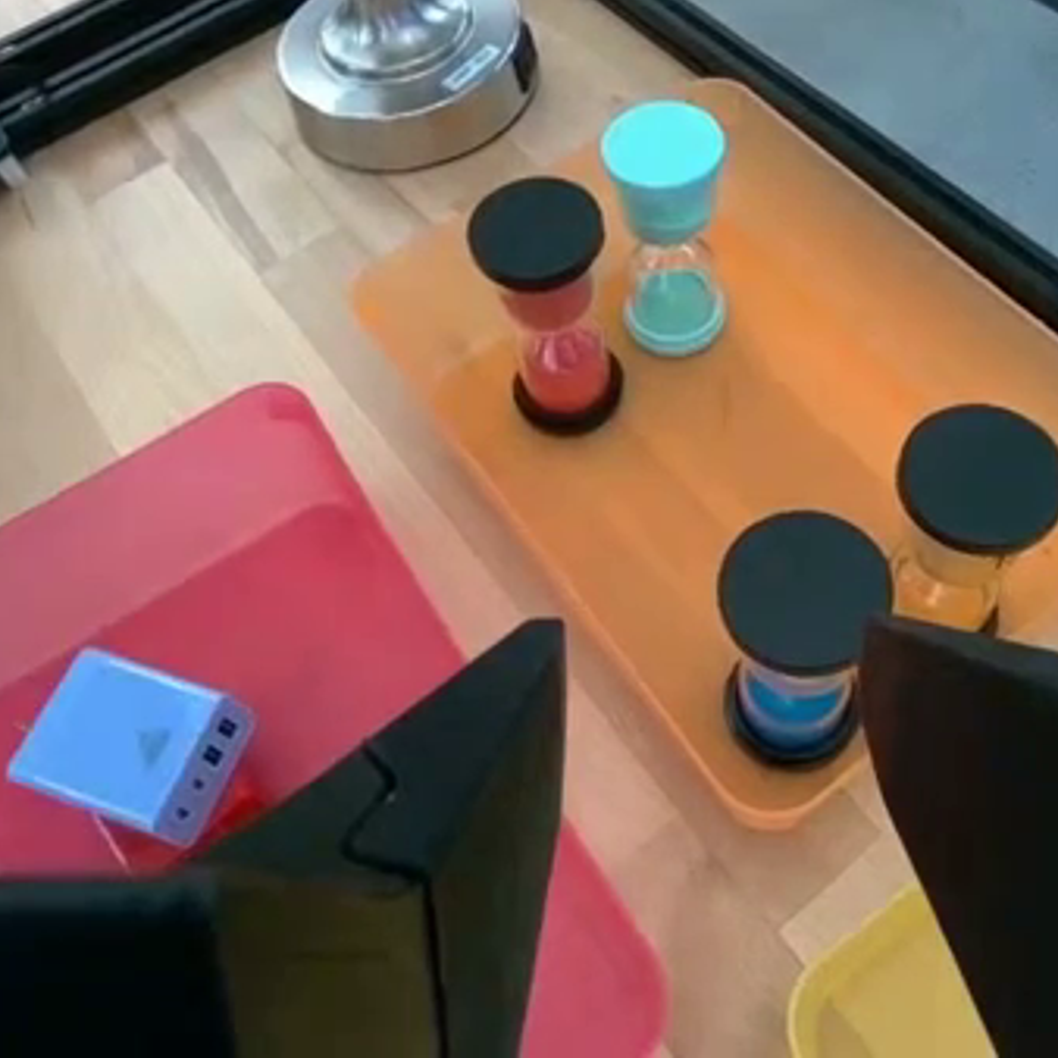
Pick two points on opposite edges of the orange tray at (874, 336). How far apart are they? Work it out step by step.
Real size: about 21.3 cm
Edges: (551, 571), (947, 254)
Size in pixels = sqrt((947 - 551)^2 + (571 - 254)^2) = 507 px
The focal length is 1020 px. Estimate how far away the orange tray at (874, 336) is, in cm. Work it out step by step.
Depth = focal length * real size / size in pixels = 1020 * 21.3 / 507 = 42.9 cm
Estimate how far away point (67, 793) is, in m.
0.31
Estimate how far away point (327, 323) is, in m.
0.47
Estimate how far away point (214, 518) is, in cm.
39.4
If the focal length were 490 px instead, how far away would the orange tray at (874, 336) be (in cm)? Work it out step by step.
Depth = focal length * real size / size in pixels = 490 * 21.3 / 507 = 20.6 cm
